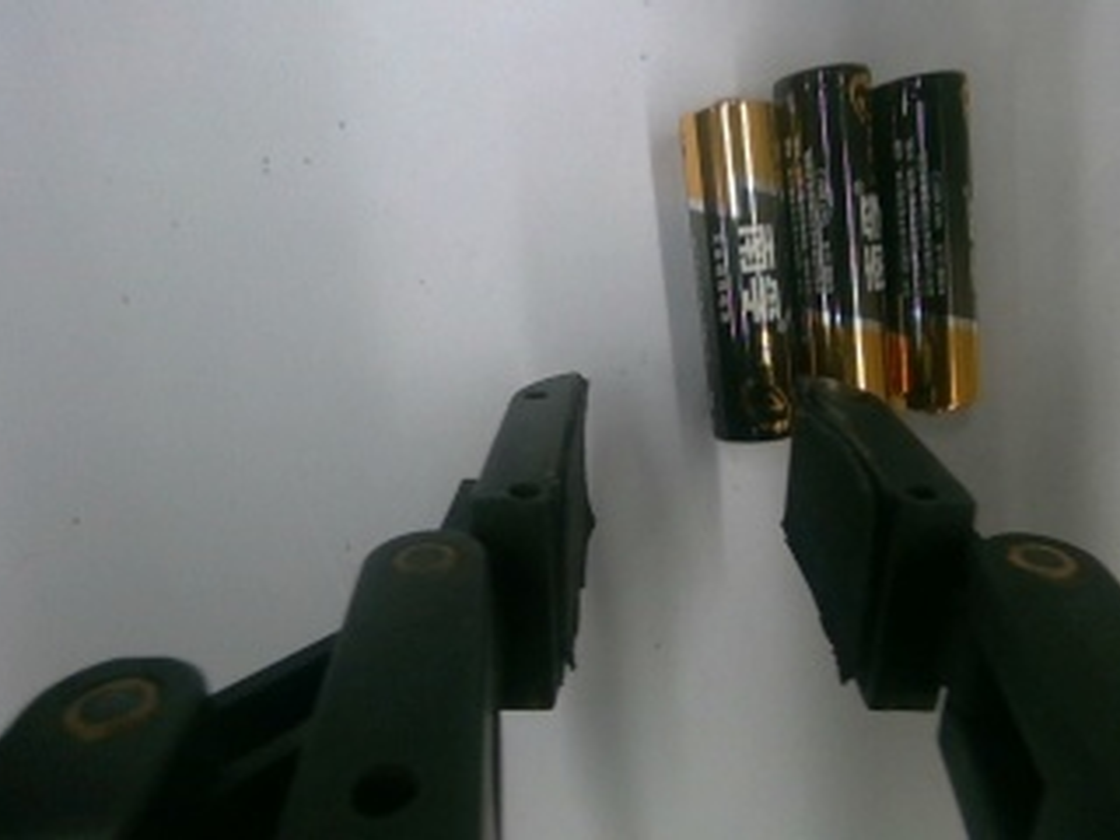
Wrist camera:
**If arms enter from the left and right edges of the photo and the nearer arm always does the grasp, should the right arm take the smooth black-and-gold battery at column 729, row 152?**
yes

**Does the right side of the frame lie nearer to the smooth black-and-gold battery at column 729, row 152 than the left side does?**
yes

